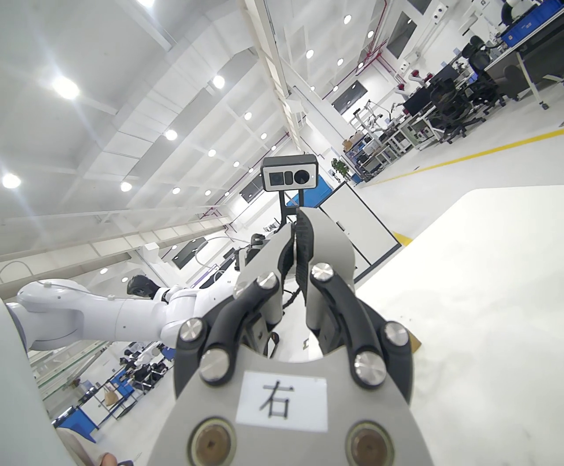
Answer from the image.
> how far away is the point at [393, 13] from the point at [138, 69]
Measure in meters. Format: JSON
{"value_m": 6.61}
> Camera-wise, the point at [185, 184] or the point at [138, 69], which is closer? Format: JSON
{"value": "point at [138, 69]"}
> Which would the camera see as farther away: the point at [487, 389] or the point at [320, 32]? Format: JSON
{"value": "point at [320, 32]"}
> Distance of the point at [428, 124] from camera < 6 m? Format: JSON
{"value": true}
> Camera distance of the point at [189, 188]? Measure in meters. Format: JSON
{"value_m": 5.90}
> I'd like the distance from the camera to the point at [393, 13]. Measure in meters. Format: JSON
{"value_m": 5.45}
